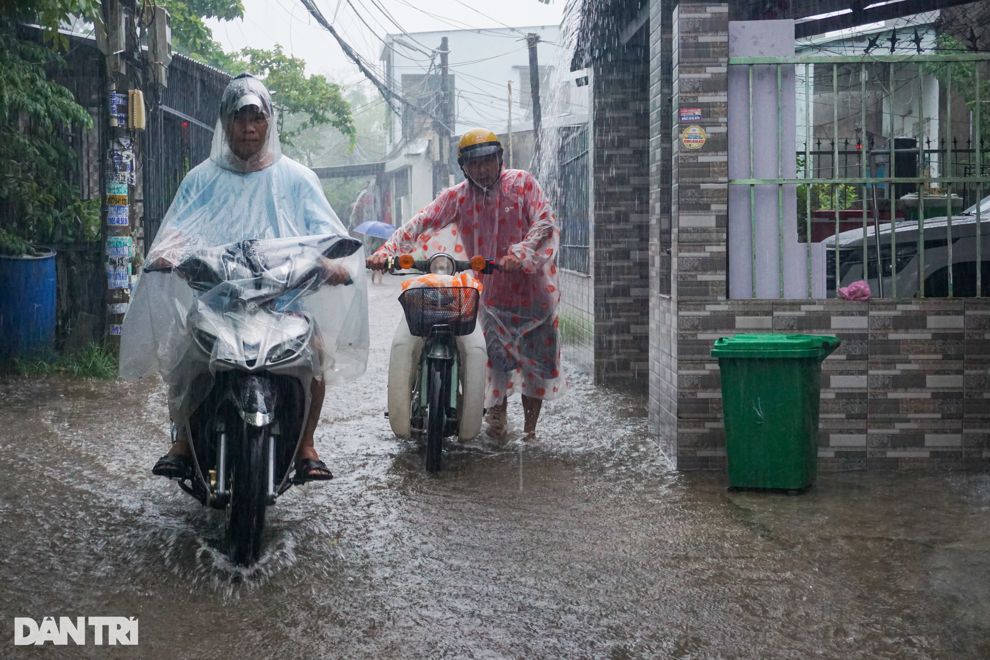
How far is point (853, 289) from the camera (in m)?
5.543
